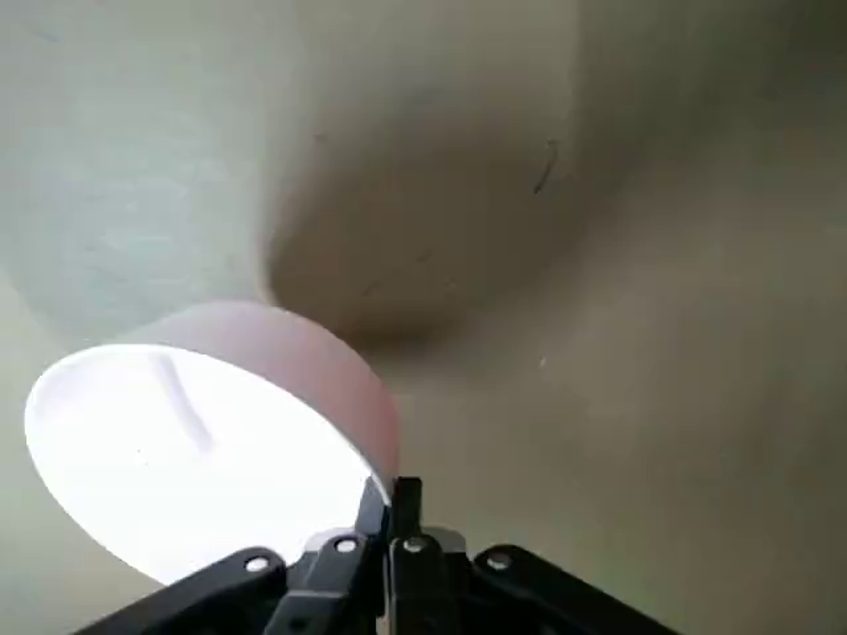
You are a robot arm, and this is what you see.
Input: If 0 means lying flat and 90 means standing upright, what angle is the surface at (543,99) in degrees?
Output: 0°
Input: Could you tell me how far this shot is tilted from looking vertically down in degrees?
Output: 33°
